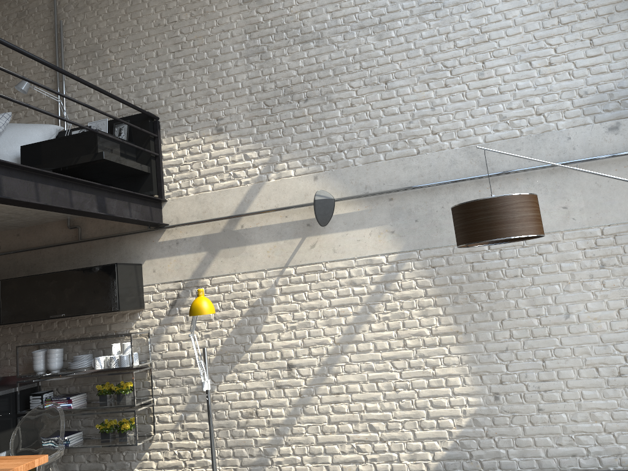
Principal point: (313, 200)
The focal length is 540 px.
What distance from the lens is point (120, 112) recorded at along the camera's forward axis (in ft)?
17.9

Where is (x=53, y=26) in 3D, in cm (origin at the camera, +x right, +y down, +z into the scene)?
(-281, -188, 585)

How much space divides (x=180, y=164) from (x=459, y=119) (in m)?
2.60

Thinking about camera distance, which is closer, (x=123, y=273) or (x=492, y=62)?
(x=492, y=62)

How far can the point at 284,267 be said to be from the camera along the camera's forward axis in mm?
4753

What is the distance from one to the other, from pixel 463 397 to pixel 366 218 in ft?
5.23

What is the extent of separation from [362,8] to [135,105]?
2.41 metres

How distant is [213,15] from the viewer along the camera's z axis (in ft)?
17.4

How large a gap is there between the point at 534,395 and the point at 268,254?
2.39 metres

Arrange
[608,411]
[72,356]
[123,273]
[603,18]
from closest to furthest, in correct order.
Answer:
[608,411] < [603,18] < [123,273] < [72,356]

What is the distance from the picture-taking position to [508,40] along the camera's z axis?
4.47 metres

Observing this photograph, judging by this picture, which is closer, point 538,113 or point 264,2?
point 538,113

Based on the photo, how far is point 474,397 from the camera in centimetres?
418

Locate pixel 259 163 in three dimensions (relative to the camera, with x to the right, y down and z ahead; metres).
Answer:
(-0.50, -0.34, 4.95)

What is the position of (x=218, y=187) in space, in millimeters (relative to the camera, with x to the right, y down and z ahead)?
(-890, -114, 5034)

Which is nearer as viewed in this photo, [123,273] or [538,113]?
[538,113]

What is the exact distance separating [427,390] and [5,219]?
4087mm

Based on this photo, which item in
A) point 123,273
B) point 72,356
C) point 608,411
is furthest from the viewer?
point 72,356

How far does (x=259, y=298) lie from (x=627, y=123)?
3272 mm

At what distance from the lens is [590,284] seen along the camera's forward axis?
4.05 meters

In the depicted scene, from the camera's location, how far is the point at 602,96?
13.8 feet

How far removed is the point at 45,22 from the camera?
5.89 meters

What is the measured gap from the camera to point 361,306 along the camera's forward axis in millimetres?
4518
